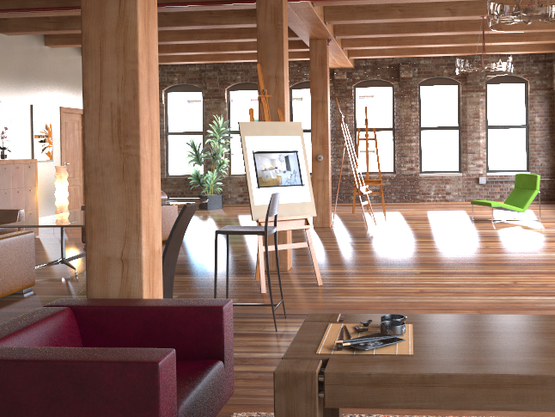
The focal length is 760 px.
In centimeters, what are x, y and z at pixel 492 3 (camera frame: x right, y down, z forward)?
(180, -171, 616)

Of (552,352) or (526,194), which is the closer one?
(552,352)

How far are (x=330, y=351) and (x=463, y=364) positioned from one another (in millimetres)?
493

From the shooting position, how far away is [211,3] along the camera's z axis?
889 cm

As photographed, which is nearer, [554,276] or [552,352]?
[552,352]

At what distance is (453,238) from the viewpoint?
10.6 meters

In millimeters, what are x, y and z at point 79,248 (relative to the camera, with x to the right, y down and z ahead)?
(-2684, 526, 10623)

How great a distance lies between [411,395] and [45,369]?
123 centimetres

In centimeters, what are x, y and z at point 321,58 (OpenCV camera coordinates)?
(72, -244, 1228)

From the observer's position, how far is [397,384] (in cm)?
255

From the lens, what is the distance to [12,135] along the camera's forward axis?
476 inches

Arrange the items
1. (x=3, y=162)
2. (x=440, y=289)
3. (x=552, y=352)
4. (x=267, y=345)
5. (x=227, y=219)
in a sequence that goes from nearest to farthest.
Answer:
(x=552, y=352) → (x=267, y=345) → (x=440, y=289) → (x=3, y=162) → (x=227, y=219)

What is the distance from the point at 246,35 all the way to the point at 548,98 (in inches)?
297

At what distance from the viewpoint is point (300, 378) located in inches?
102

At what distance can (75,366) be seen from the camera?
8.74 ft

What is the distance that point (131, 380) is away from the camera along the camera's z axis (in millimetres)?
2635

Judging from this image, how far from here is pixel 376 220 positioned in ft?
44.2

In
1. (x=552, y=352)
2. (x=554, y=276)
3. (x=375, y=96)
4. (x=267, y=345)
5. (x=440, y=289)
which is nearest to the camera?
(x=552, y=352)

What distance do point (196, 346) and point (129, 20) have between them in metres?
1.58

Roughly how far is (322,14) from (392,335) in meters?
8.28

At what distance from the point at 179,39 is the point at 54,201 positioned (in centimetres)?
360

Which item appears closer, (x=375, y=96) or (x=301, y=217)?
(x=301, y=217)

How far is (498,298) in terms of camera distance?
21.0 ft
